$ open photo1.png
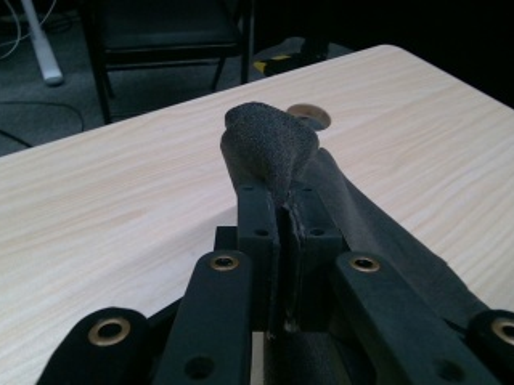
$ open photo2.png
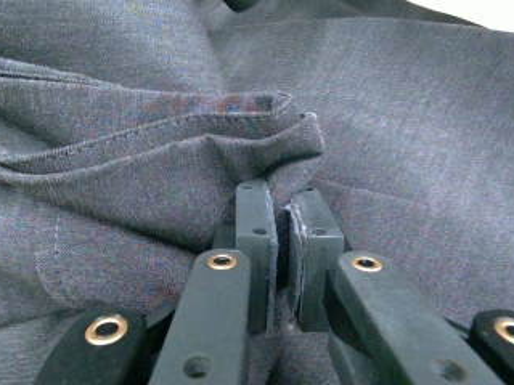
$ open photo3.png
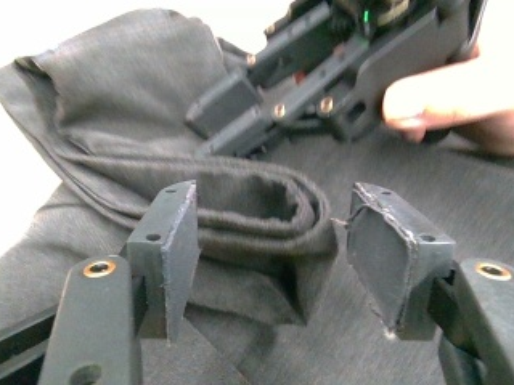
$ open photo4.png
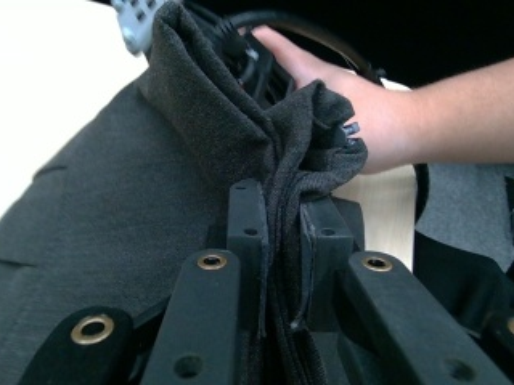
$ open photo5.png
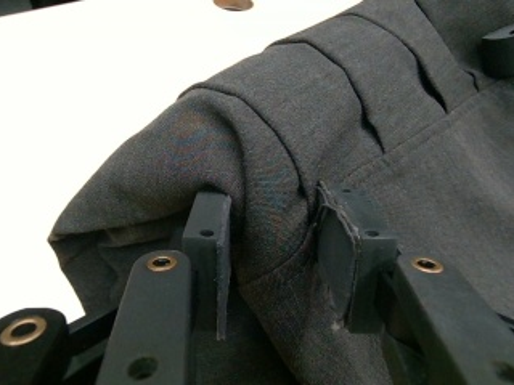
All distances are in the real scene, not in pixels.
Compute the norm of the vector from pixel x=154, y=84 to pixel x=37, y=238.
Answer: 15.9 cm or so.
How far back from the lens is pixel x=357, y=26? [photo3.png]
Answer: Pixel x=357, y=26 sits about 14.4 cm away.
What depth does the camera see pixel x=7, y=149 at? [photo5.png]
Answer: Around 22.6 cm.
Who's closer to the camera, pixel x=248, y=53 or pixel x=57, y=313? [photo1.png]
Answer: Pixel x=57, y=313, I think.
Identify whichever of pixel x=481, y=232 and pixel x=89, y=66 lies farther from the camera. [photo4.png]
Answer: My answer is pixel x=481, y=232.
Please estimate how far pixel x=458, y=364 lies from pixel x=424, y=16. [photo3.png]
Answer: Somewhere around 11.9 cm.
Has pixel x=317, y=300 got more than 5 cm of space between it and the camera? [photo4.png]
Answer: yes
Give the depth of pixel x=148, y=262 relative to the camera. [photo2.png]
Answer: It's roughly 9.6 cm from the lens.
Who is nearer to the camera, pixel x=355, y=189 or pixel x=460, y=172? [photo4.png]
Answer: That would be pixel x=355, y=189.
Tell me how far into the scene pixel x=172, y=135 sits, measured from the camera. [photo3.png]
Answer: Around 18.8 cm.
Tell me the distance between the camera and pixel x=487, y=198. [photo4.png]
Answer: 126.1 cm.
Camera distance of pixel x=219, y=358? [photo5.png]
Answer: Its depth is about 10.3 cm.
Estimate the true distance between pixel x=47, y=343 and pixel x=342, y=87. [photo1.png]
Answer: Approximately 39.1 cm.
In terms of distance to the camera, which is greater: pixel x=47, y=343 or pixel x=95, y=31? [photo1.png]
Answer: Pixel x=95, y=31 is further away.
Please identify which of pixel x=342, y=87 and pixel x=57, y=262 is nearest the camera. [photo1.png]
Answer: That would be pixel x=57, y=262.
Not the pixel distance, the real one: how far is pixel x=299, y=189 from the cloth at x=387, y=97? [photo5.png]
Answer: Roughly 8.4 cm in a straight line.
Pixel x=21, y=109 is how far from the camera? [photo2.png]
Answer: 10.5 cm, roughly.
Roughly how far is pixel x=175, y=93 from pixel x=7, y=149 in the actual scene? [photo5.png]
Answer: My estimate is 12.8 cm.
